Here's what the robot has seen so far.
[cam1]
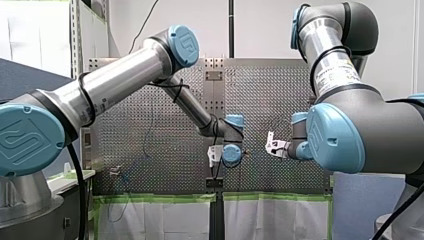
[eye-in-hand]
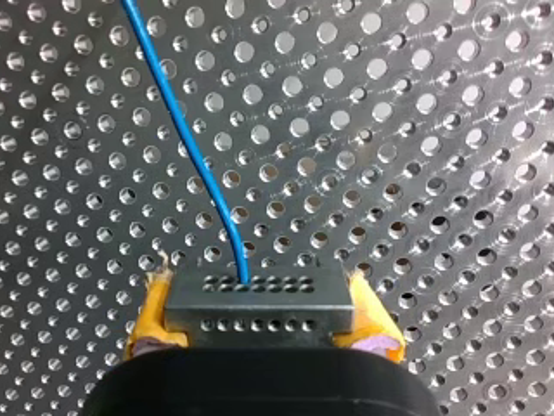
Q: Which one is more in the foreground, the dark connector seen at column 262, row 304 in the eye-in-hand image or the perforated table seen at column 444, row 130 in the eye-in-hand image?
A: dark connector
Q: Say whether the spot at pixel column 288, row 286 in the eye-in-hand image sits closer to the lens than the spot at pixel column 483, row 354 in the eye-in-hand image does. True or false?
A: True
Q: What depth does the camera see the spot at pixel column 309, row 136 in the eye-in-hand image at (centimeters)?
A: 26.1
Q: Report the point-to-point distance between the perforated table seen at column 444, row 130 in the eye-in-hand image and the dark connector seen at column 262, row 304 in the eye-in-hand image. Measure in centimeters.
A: 17.2
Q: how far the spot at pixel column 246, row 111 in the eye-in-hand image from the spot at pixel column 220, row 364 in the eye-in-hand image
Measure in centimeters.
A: 19.4
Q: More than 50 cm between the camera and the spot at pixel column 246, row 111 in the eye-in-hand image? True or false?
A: False
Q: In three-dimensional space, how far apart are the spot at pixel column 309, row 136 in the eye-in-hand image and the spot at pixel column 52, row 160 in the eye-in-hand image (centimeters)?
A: 14.1
